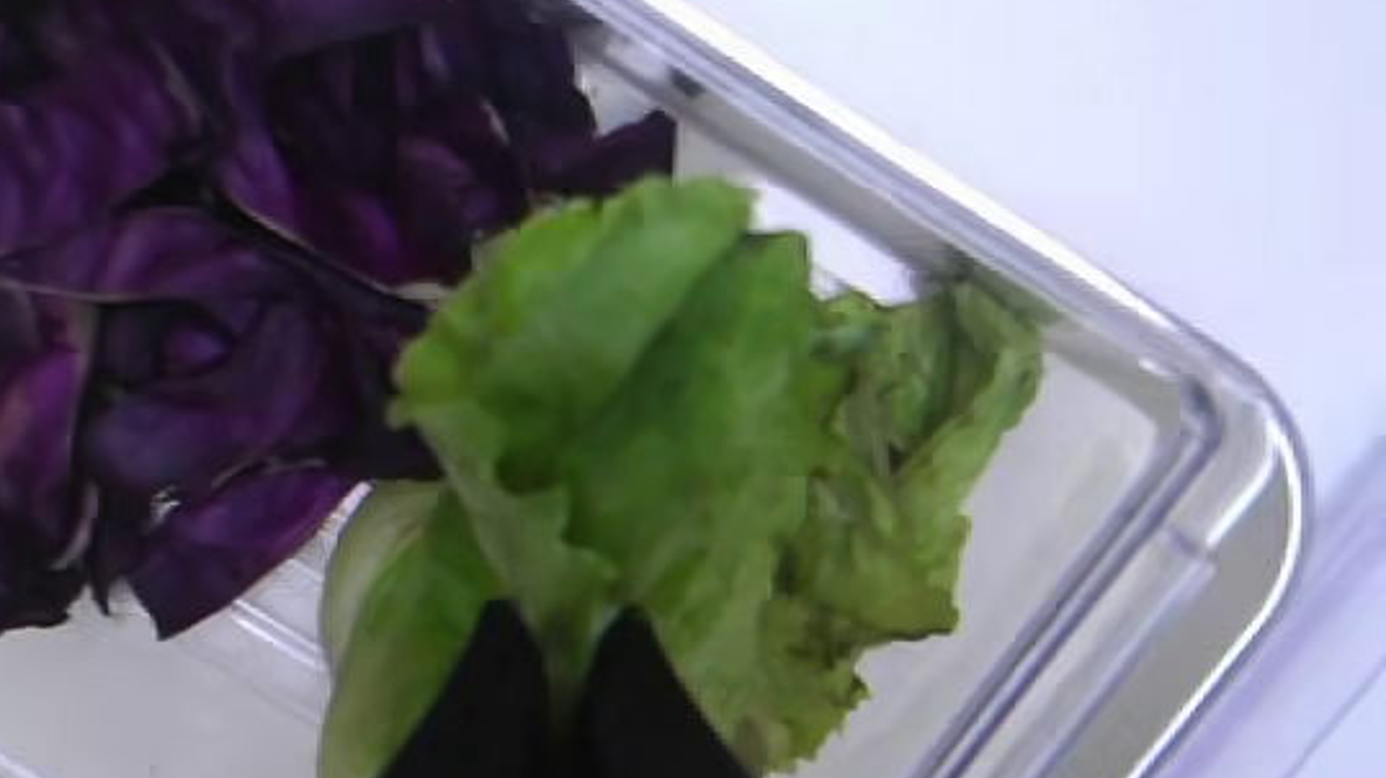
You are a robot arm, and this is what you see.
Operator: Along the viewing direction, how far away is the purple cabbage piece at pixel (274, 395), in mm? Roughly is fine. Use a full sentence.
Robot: From where the picture was taken, the purple cabbage piece at pixel (274, 395) is about 193 millimetres away.
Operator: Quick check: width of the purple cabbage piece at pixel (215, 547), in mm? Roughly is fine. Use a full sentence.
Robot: Measured across, the purple cabbage piece at pixel (215, 547) comes to 16 millimetres.
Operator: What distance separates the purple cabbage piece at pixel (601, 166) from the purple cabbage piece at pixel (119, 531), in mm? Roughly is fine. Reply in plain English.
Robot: Straight-line distance, the purple cabbage piece at pixel (601, 166) to the purple cabbage piece at pixel (119, 531): 99 millimetres.
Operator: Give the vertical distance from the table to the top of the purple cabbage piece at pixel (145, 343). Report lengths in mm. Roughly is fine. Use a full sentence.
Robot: Measured up from the table, the highest point of the purple cabbage piece at pixel (145, 343) is at 16 millimetres.
